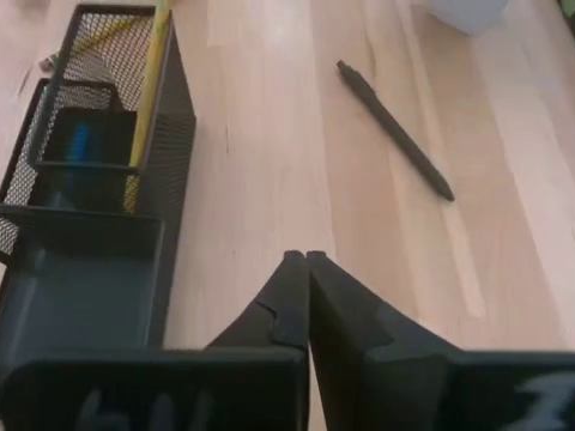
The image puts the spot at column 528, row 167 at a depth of thirty-one centimetres.
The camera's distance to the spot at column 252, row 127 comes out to thirty centimetres.
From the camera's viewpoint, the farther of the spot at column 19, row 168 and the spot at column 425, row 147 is the spot at column 425, row 147.
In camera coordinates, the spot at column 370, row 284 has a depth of twenty-six centimetres.
